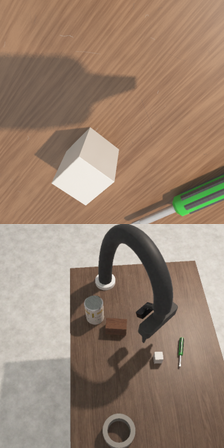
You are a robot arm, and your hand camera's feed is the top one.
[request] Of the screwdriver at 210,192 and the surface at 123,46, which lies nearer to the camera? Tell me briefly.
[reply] The surface at 123,46 is in front.
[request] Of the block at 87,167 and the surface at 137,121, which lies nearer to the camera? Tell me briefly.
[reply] The block at 87,167 is in front.
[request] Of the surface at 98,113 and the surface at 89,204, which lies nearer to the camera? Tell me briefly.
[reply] The surface at 98,113 is in front.
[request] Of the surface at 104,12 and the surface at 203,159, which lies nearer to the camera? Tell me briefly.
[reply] The surface at 104,12 is in front.
